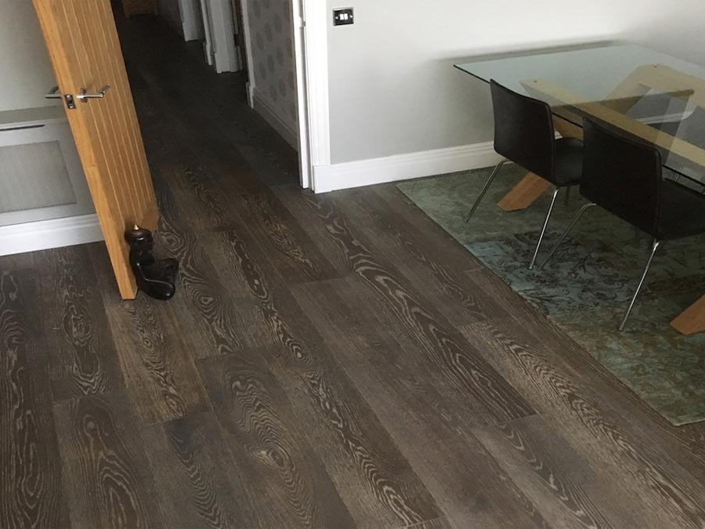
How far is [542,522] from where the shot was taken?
175 cm

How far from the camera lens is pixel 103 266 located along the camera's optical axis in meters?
2.87

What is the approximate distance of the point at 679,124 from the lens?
2511 mm

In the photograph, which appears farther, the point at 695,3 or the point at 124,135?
the point at 695,3

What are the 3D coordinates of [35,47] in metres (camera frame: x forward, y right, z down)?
(2.65, -1.32, -0.90)

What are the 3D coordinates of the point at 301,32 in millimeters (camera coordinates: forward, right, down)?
(3080, -246, -1108)

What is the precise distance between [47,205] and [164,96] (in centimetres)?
219

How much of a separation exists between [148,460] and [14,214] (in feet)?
5.09

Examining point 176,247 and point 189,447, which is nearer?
point 189,447

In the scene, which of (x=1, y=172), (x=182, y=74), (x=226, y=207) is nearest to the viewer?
(x=1, y=172)

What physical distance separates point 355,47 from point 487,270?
1.28 m

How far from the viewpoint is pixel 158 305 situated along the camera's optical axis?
2618 mm

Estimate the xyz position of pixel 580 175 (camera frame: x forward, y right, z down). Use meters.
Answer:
(2.70, 0.94, -0.37)

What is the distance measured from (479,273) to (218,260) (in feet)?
3.80

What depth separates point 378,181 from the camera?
3556mm

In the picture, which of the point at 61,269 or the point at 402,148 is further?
the point at 402,148

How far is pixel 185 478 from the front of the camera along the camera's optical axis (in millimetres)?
1877

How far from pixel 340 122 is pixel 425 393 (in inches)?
66.3

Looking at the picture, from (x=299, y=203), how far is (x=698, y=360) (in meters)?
1.95

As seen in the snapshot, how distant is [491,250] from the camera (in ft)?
9.67

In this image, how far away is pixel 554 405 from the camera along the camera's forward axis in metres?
2.12

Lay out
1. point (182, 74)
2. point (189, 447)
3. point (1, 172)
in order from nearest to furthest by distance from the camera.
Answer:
point (189, 447)
point (1, 172)
point (182, 74)

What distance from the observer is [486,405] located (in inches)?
83.6
